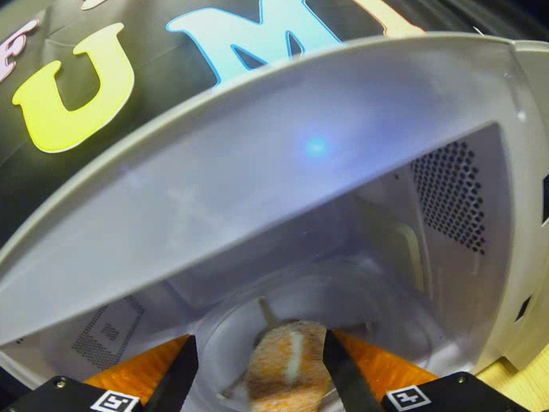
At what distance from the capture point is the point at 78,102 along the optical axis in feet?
1.140

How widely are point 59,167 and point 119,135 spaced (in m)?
0.151

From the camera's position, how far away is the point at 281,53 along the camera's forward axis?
0.409 m

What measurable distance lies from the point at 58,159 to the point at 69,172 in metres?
0.049

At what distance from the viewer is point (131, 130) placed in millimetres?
380

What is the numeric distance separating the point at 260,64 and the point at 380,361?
1.641ft

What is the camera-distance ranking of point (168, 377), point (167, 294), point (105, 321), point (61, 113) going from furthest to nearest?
point (61, 113)
point (167, 294)
point (105, 321)
point (168, 377)

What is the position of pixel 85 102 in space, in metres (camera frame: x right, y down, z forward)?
(-0.356, -0.244, 0.352)

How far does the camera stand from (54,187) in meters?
0.360

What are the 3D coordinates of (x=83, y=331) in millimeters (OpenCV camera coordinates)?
(-179, 129, 159)

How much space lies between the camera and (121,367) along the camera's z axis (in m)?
0.079

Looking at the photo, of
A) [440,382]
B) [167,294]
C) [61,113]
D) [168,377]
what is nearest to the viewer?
[440,382]

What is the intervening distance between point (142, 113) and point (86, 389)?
1.487 feet

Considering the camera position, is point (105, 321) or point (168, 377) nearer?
point (168, 377)

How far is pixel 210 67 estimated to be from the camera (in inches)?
15.37

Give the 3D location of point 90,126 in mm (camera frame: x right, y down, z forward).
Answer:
(-337, -182, 361)

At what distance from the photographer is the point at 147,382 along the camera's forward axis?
0.238 feet

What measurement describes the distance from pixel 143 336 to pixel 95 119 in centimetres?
42.5

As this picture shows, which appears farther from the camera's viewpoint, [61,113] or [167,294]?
[61,113]

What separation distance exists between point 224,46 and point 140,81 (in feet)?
0.564

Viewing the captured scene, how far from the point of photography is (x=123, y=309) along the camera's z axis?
22.2 centimetres

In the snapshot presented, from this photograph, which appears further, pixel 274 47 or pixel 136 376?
pixel 274 47

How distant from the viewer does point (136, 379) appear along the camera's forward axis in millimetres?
73
